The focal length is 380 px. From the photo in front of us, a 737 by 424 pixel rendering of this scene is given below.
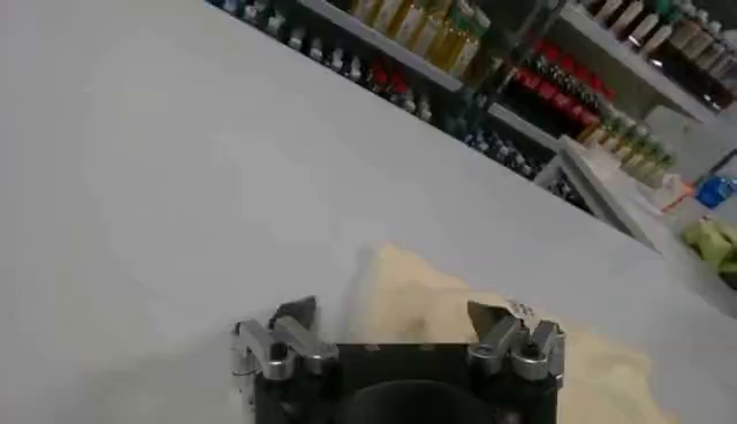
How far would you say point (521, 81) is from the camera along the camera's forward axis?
1314 millimetres

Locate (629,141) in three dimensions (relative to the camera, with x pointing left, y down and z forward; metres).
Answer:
(-1.011, -0.295, 1.467)

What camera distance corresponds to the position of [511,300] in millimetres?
350

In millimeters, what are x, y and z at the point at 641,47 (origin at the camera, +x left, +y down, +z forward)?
(-937, -582, 1296)

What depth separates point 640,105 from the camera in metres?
1.722

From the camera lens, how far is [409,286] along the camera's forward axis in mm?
278

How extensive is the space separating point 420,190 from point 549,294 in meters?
0.174

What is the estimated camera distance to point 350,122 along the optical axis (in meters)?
0.444

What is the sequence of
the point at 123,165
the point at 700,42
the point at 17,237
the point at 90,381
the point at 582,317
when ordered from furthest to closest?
the point at 700,42, the point at 582,317, the point at 123,165, the point at 17,237, the point at 90,381

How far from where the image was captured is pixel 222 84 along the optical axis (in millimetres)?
359

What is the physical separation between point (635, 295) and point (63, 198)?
639 millimetres

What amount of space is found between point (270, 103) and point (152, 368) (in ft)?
0.926

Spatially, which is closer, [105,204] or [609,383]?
[105,204]

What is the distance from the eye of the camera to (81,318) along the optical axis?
162 mm

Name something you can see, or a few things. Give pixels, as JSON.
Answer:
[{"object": "shirt", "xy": [462, 311]}]

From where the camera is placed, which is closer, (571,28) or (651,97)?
(571,28)

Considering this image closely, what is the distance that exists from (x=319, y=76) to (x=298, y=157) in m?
0.205

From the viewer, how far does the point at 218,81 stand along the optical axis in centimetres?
36.0
